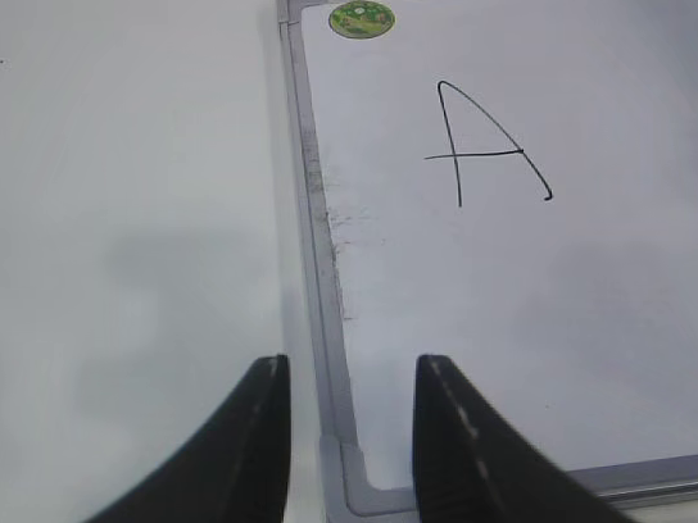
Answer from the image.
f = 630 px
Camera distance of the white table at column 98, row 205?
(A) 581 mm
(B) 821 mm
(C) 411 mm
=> C
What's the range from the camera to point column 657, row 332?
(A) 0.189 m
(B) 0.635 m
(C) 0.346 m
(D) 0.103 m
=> C
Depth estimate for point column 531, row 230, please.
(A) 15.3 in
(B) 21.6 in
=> A
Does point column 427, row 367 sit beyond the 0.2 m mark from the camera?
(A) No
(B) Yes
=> A
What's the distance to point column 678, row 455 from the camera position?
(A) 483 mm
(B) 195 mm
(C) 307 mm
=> C
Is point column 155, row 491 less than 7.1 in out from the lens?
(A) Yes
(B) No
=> A
